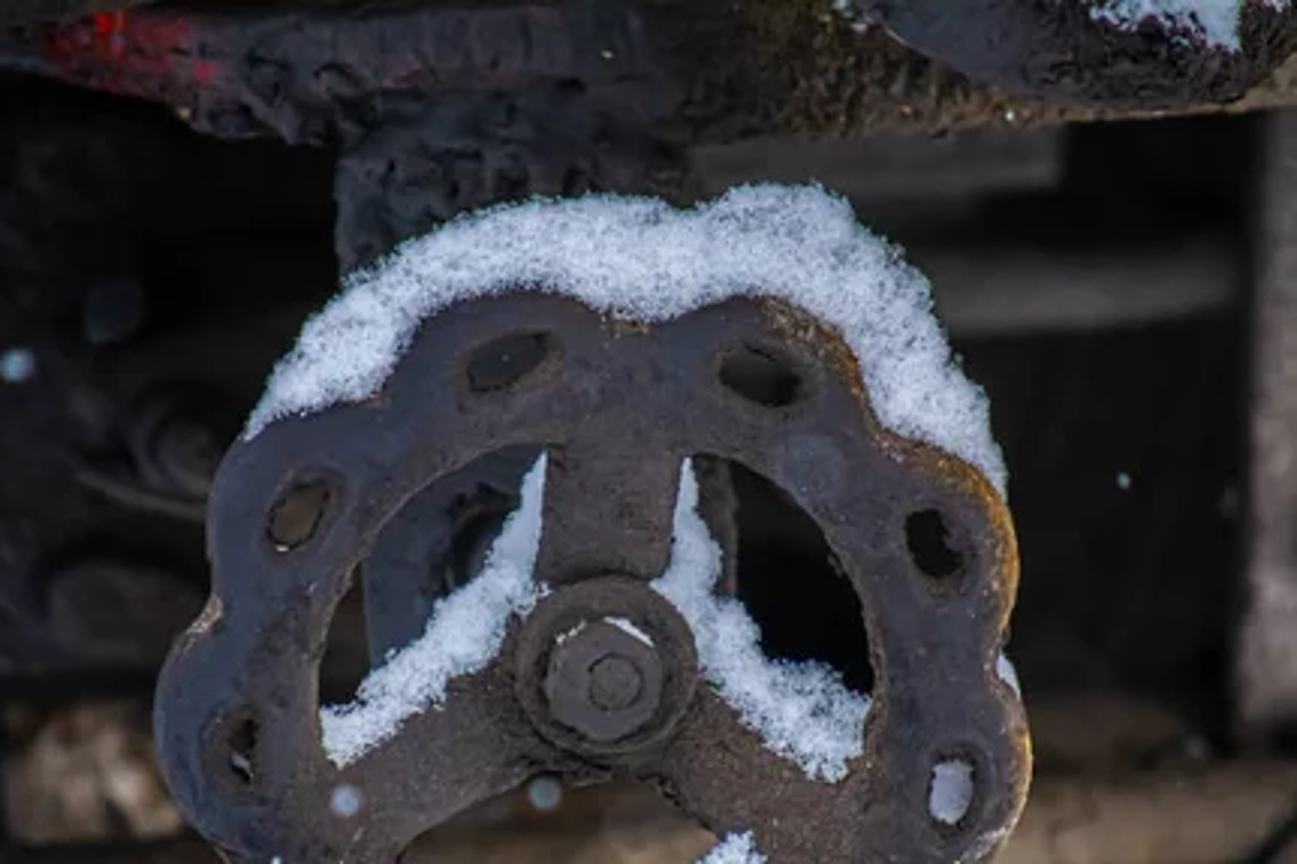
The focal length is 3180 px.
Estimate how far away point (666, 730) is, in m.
0.508
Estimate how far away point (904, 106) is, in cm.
56.5
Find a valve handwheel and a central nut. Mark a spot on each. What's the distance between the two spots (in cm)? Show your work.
Valve handwheel: at (597, 702), depth ≈ 50.0 cm
Central nut: at (603, 681), depth ≈ 49.9 cm
Difference across the image ≈ 0.3 cm
Depth difference = 50.0 − 49.9 = 0.1 cm
Straight-line distance = √(difference across the image² + depth difference²) = √(0.3² + 0.1²) = 0.3 cm
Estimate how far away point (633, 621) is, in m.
0.503
